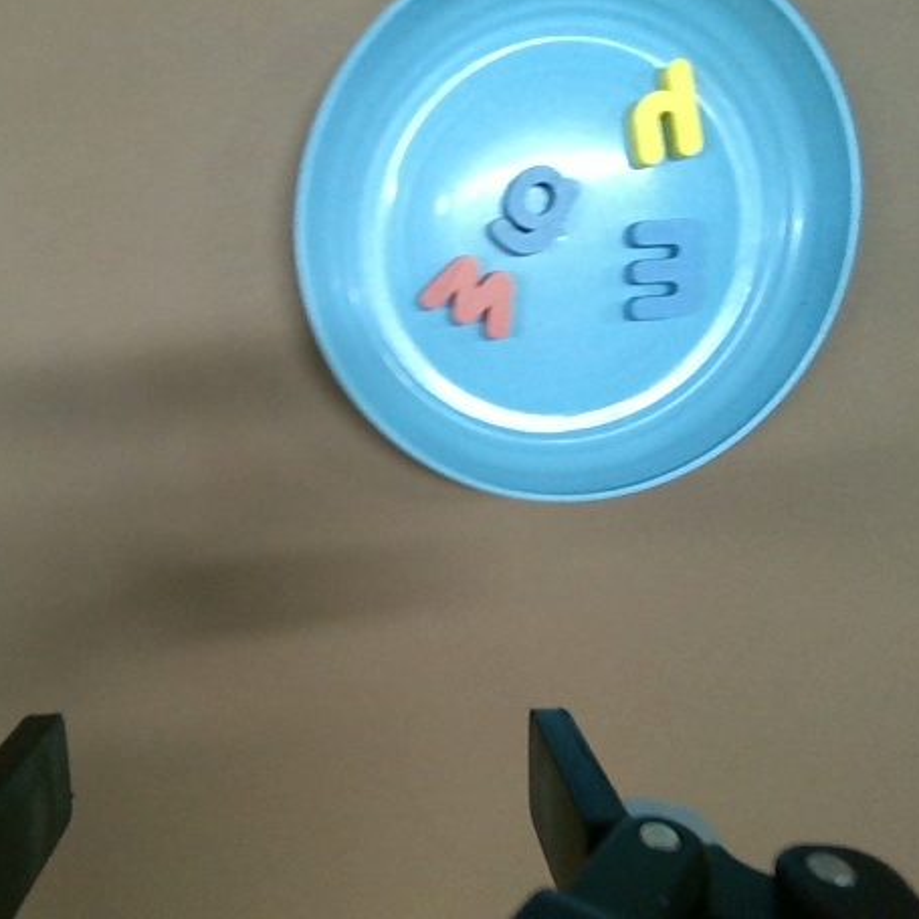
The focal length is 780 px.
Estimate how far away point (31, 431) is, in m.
0.317
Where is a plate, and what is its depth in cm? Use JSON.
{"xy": [550, 396], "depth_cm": 30.7}
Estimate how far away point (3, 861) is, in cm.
12.0
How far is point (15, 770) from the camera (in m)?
0.126
